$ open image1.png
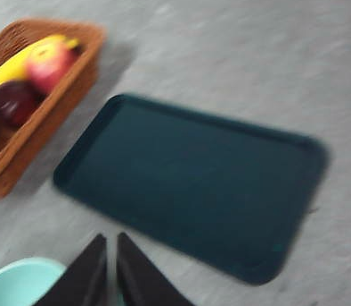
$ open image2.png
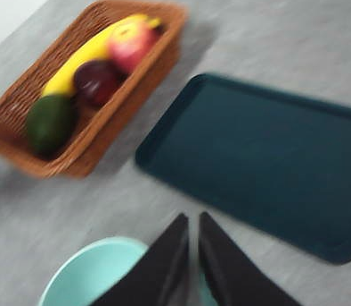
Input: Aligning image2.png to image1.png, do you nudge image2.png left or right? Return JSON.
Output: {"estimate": "left"}
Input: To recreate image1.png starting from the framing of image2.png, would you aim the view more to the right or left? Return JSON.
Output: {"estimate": "right"}
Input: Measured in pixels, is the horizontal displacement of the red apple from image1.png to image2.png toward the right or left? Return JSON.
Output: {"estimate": "right"}
